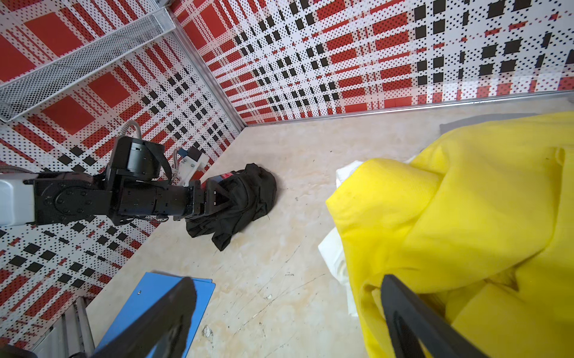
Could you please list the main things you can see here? I can see a yellow cloth, a black cloth, some white material, a flat blue item and a robot arm around a pale tabletop, with red, white and black patterned panels behind.
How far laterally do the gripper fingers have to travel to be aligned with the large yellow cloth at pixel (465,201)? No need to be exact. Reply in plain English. Something like 0.14 meters right.
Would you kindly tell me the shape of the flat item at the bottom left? It looks rectangular, with straight edges.
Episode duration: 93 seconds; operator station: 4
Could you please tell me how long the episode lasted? The episode lasted 93 seconds.
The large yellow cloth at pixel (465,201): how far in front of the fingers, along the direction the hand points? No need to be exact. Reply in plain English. 0.07 meters or so.
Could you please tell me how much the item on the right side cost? I'm sorry, but I can't tell its price from the photo.
